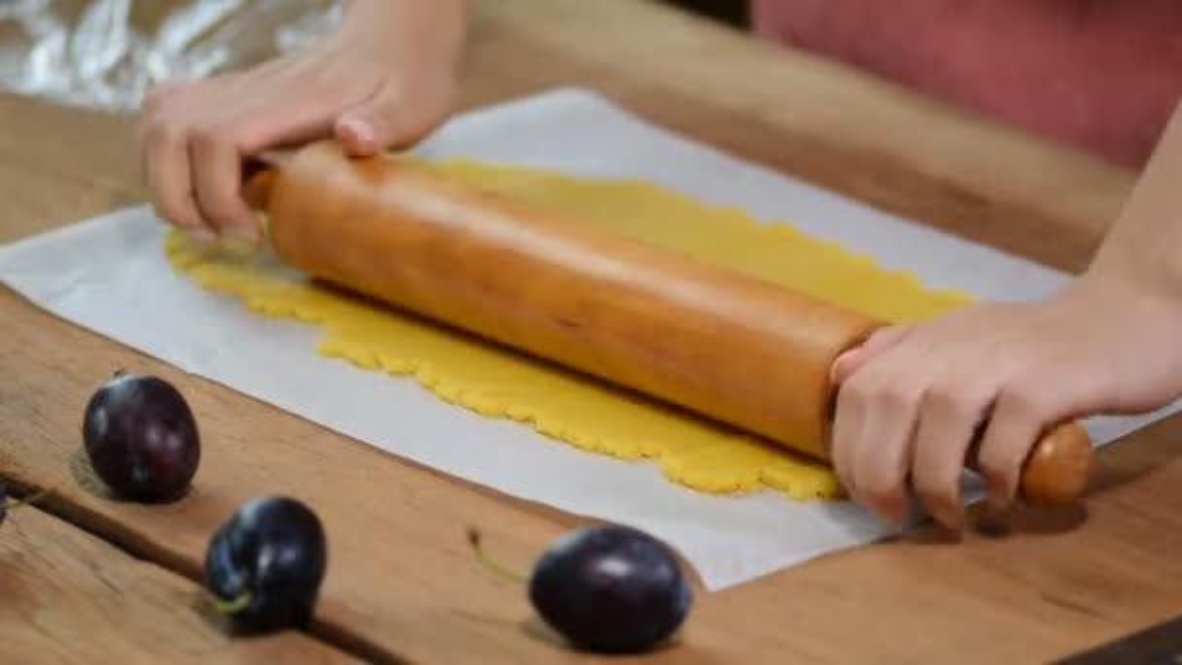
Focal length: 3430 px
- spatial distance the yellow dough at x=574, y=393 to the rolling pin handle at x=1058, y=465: 21 cm
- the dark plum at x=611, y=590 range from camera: 106 cm
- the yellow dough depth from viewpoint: 128 cm
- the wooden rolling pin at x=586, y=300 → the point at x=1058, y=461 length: 20 cm
